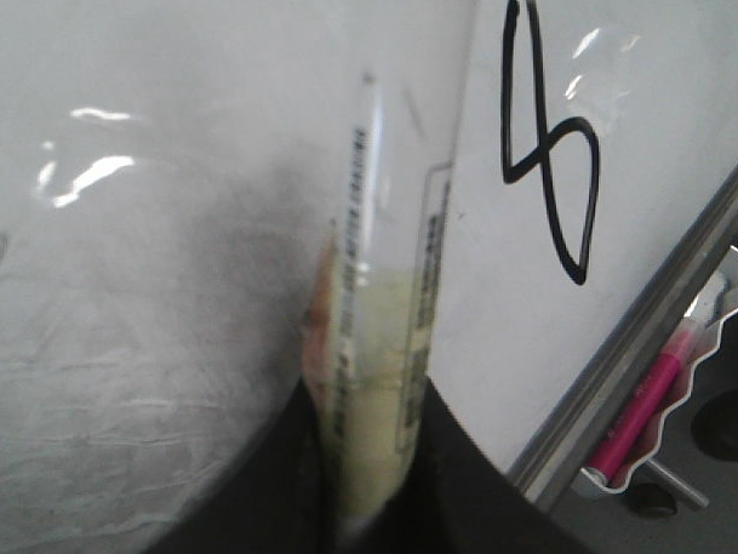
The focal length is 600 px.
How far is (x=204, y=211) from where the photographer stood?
101 millimetres

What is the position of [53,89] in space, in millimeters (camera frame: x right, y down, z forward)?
(-46, -27, 86)

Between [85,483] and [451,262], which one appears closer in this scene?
[85,483]

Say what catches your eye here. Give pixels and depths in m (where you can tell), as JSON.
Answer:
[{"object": "tray", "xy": [705, 335]}, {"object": "marker barrel", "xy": [385, 286], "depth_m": 0.066}, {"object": "pink marker", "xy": [645, 405]}]

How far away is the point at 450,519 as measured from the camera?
0.071 metres

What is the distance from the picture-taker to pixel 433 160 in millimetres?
62

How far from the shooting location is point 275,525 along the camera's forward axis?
68 millimetres

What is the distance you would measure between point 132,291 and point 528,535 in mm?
68

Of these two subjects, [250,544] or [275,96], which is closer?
[250,544]

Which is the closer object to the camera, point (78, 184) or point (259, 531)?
point (259, 531)

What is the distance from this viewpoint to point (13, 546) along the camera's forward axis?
9.2 centimetres

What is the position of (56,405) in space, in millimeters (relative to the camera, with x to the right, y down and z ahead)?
(-47, 19, 92)

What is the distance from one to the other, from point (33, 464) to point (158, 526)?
24 millimetres

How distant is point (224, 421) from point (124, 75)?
2.39 inches

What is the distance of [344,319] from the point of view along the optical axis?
0.227 ft

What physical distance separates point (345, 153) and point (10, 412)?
64 millimetres

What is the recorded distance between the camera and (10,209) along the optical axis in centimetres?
8.5

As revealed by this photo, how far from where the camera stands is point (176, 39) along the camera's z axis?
0.095m
